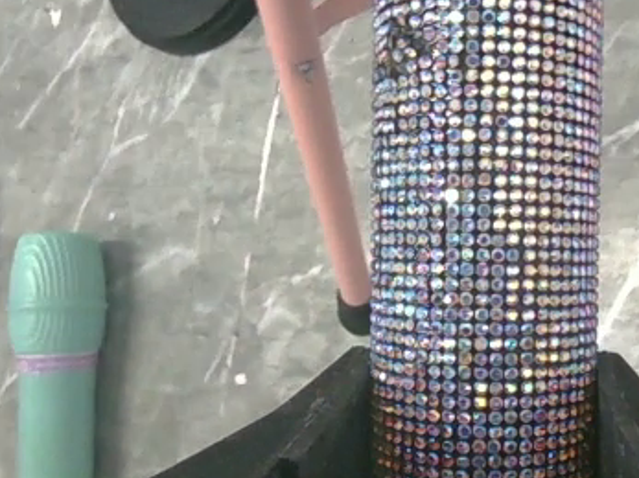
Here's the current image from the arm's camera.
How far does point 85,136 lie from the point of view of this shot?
0.491 meters
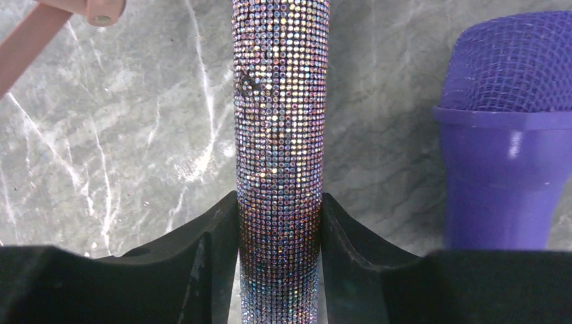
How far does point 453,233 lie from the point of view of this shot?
0.117 meters
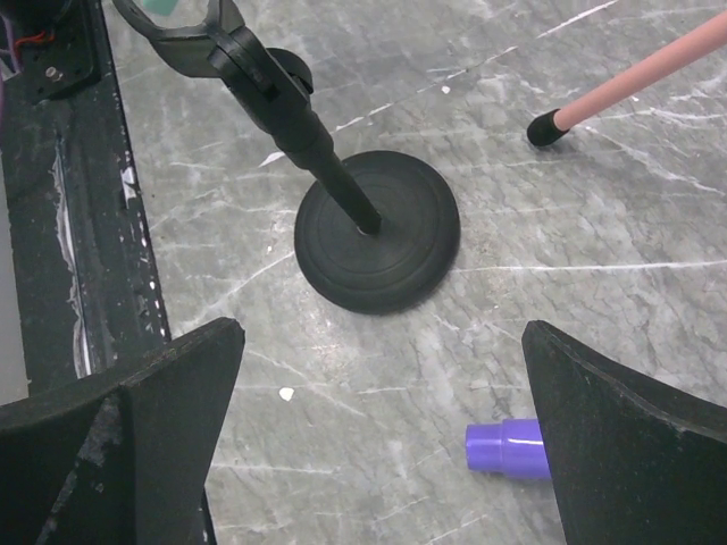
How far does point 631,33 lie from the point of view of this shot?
0.332 meters
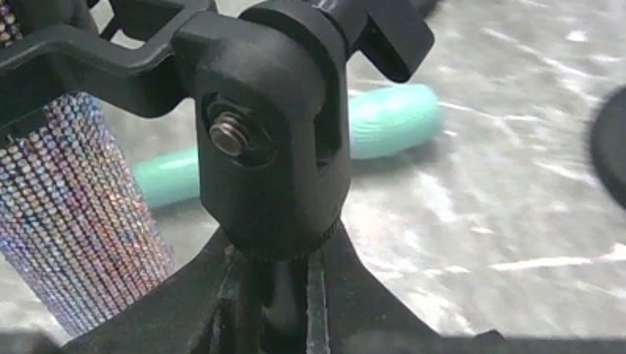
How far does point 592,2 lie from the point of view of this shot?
0.536 meters
